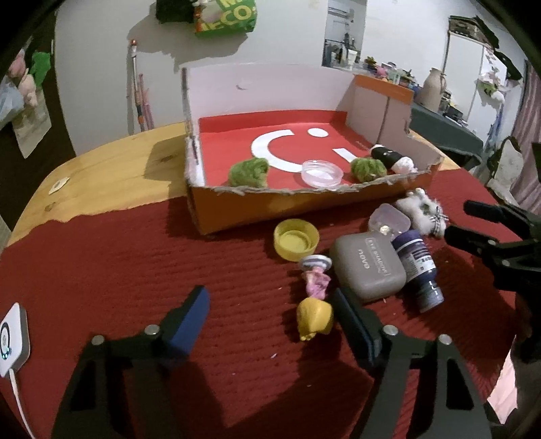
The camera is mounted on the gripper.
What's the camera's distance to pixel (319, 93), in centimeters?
28.1
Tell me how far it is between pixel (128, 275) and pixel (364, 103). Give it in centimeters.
39.6
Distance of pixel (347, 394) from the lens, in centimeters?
8.4
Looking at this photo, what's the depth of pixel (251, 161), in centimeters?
16.4
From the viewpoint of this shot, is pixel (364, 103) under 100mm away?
No
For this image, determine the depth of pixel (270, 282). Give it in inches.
5.2
